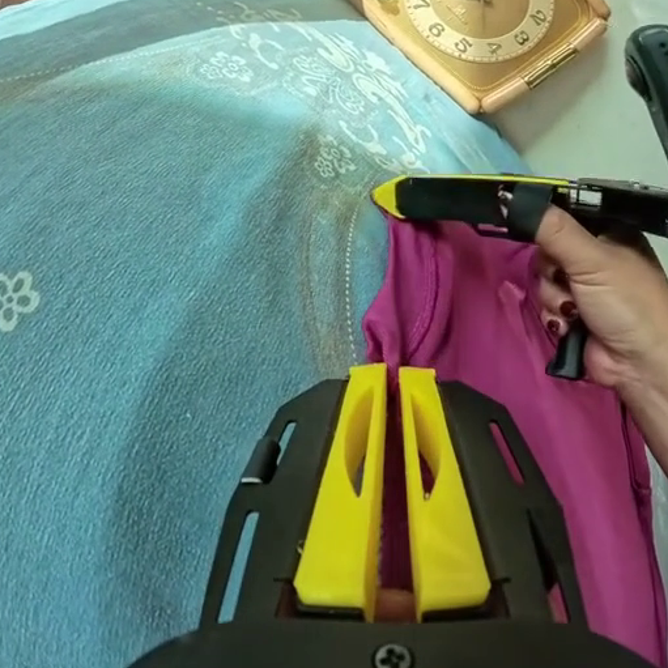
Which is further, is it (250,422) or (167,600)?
(250,422)

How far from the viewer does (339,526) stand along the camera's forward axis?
0.070 meters

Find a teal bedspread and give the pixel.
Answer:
(46, 293)

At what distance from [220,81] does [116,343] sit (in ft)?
0.746

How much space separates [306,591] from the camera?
0.058 meters

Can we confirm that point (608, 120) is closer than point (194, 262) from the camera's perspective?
No

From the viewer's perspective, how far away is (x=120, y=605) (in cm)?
9.1

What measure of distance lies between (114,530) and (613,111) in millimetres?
997

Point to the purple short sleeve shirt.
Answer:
[573,476]

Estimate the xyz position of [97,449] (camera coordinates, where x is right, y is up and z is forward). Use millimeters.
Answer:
(-86, -37, 113)

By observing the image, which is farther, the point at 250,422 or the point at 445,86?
the point at 445,86

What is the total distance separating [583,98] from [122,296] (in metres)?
0.910

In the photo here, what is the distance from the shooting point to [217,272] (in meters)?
0.176

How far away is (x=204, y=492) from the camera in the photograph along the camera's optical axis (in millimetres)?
128

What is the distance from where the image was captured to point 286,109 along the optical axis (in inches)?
10.98

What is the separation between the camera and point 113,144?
0.567 ft

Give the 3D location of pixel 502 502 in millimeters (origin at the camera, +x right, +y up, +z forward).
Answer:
(36, -36, 68)

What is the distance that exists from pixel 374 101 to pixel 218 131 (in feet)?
0.837

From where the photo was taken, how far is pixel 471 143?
526 millimetres
